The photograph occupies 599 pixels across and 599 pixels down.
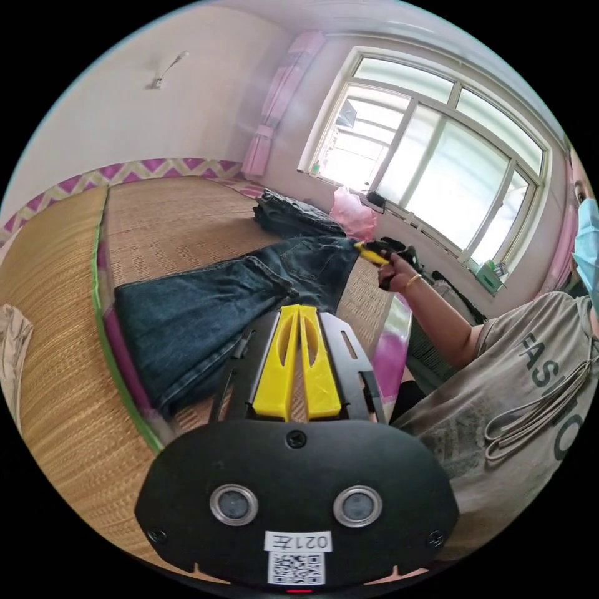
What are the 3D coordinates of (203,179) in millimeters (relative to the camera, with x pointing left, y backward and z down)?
(1040, -1380, -1310)

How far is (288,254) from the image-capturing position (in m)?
0.620

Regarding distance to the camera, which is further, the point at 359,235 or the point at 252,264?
the point at 359,235

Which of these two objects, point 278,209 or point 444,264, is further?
point 444,264

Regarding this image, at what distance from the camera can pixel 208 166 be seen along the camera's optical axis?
58.60 inches

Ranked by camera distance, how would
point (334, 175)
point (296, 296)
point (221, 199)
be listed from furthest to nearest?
point (334, 175) > point (221, 199) > point (296, 296)

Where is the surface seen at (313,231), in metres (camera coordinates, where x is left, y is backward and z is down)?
(-0.050, -0.793, -0.348)

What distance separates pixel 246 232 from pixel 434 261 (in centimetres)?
157.7

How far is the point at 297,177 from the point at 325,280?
1721mm

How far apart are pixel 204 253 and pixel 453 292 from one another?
1725 mm

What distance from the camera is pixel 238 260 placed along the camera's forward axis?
18.96 inches

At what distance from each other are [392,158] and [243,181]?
1681mm

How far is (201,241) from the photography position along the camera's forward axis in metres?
0.550

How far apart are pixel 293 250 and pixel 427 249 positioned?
138.7cm

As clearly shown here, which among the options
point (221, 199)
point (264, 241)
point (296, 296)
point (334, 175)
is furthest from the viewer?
point (334, 175)

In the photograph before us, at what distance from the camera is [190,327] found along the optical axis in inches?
11.67

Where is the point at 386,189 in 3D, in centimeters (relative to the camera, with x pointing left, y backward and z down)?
(-81.2, -138.0, -112.5)

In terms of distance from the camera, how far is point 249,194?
1.294 meters

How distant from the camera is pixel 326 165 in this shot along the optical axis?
5.065ft

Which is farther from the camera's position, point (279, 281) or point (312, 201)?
point (312, 201)

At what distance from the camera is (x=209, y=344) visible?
0.290 m

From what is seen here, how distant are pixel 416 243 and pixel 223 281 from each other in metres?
1.640

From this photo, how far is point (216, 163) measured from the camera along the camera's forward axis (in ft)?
5.057
